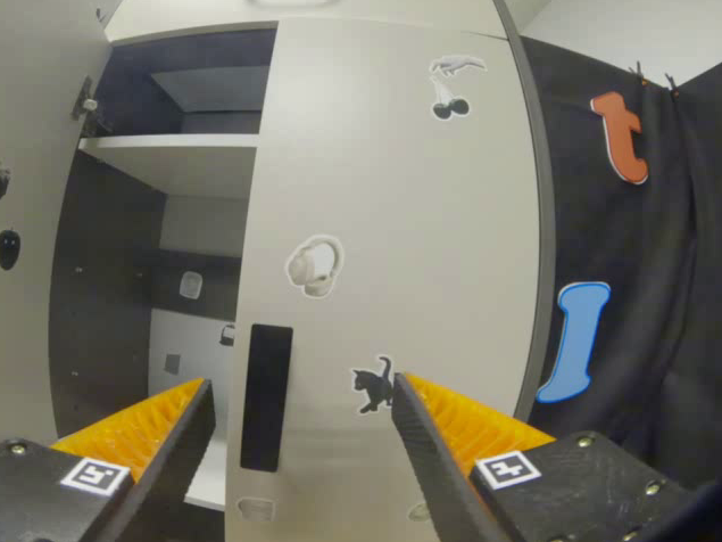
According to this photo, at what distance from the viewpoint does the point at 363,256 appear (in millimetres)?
282

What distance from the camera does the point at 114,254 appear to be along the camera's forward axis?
429 millimetres

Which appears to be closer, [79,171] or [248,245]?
[248,245]

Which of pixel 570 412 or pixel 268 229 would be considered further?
pixel 570 412

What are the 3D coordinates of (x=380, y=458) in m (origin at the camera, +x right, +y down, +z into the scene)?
(0.023, 0.184, 0.279)

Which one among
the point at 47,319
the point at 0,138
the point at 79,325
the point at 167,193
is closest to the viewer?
the point at 0,138

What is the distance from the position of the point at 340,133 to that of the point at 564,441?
0.28 metres

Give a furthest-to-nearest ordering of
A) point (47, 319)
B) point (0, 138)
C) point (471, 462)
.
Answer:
point (47, 319)
point (0, 138)
point (471, 462)

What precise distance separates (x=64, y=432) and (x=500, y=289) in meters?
0.53

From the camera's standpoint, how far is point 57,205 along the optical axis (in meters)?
0.28

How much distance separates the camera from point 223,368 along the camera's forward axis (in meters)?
0.58

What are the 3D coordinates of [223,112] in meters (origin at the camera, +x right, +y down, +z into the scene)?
(-0.239, -0.319, 0.554)

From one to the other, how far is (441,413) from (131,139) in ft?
1.32

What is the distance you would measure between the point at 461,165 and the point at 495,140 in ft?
0.15

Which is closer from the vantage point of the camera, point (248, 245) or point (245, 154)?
point (248, 245)

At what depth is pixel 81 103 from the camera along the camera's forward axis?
277 mm

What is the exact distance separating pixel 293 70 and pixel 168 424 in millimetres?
333

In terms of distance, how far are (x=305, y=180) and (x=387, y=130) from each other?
87 mm

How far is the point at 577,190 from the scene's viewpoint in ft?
2.21

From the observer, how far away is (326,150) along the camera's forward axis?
284 millimetres

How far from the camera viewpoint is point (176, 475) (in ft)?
0.29

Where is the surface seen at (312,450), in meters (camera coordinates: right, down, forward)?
(-0.034, 0.173, 0.273)

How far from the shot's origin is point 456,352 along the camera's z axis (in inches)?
11.22
